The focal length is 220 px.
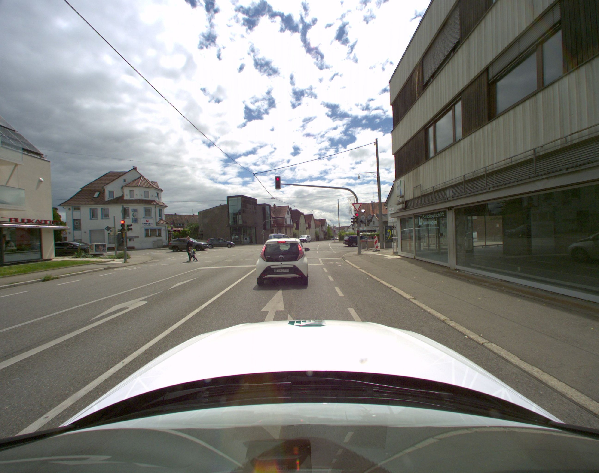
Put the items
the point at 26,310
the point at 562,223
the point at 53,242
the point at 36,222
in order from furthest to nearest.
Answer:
the point at 53,242, the point at 36,222, the point at 562,223, the point at 26,310

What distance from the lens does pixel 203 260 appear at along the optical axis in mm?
16514

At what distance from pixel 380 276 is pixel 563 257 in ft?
25.1

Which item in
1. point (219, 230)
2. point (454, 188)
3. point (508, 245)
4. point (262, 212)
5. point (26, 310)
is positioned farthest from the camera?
point (262, 212)

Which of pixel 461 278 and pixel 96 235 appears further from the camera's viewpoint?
pixel 96 235

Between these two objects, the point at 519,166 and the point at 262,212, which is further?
the point at 262,212

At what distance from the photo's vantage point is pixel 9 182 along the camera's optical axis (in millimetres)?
13711

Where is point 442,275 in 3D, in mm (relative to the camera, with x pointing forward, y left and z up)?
(7563, -4684, -1333)

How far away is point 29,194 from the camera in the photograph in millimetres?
15400

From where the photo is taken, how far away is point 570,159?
4.53 metres

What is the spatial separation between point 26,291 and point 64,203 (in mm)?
39649

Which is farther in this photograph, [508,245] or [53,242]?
[53,242]

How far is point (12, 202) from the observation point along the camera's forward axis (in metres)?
13.2

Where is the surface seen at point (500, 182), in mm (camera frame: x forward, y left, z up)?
(6219, -5453, 1438)

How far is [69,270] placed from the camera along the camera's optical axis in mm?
12515

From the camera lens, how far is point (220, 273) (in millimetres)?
9853

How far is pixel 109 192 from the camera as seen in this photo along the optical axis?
1443 inches

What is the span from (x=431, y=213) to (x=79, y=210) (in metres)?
48.8

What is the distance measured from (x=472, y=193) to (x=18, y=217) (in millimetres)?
25281

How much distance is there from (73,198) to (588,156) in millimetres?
53074

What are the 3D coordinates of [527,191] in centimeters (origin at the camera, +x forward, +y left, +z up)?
(531, -531, 101)

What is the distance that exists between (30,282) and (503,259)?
19.6 m

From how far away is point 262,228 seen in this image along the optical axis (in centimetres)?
5276
